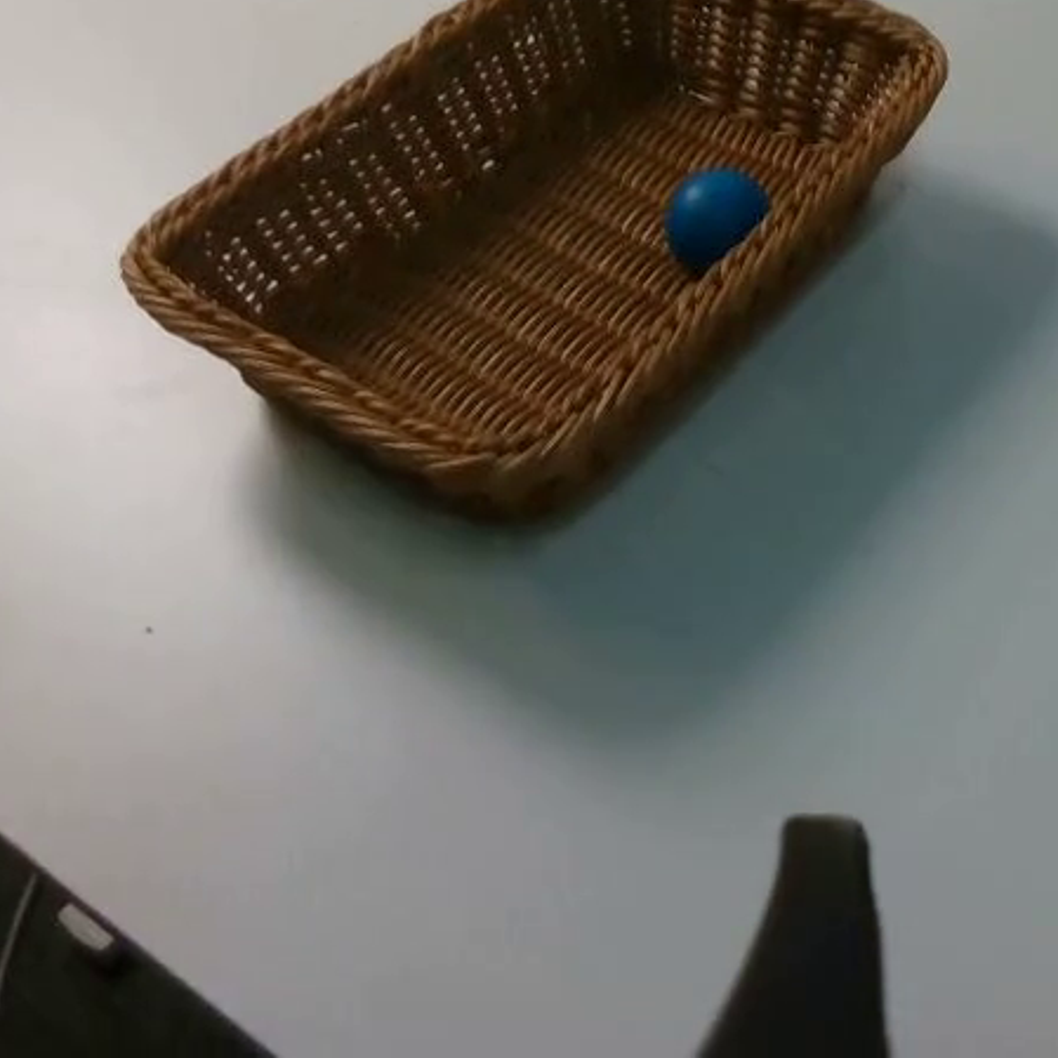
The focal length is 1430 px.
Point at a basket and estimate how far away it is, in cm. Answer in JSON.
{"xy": [545, 210], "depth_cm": 61.3}
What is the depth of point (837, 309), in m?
0.58
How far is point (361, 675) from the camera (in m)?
0.47
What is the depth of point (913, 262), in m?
0.60
